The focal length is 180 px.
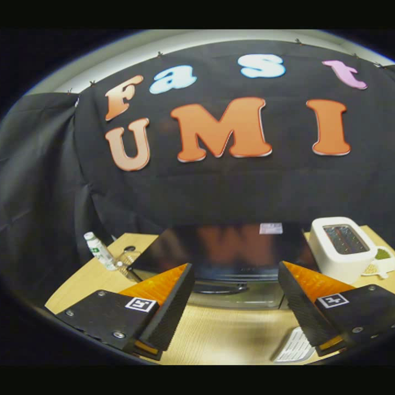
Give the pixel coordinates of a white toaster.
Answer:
(341, 247)

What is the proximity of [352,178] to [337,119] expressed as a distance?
0.908ft

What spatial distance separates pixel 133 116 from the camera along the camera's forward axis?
73.8 centimetres

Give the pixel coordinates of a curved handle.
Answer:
(221, 289)

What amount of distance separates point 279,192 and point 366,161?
41.6 centimetres

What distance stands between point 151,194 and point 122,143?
0.34 meters

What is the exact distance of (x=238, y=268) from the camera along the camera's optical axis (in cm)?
28.4

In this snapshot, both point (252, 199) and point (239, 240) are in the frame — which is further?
point (252, 199)

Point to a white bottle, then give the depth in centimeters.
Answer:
(99, 251), 55.3 centimeters

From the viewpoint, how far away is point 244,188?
2.295ft

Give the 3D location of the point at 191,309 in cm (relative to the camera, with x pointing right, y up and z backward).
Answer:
(-3.3, -31.8, -36.8)

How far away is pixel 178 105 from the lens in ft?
2.11

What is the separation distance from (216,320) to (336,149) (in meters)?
0.74

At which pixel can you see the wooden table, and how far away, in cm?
[229, 334], 27.3 cm

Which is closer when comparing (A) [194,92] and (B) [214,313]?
(B) [214,313]

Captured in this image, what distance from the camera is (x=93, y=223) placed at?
111.1cm

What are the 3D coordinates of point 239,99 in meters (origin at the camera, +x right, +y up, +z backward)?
(0.129, 0.415, -0.551)

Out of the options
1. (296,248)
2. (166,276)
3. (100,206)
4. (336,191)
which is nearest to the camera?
(166,276)

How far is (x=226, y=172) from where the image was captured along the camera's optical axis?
69.8 centimetres

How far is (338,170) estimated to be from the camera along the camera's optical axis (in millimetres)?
526

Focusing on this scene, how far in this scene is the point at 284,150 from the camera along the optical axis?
1.907 feet
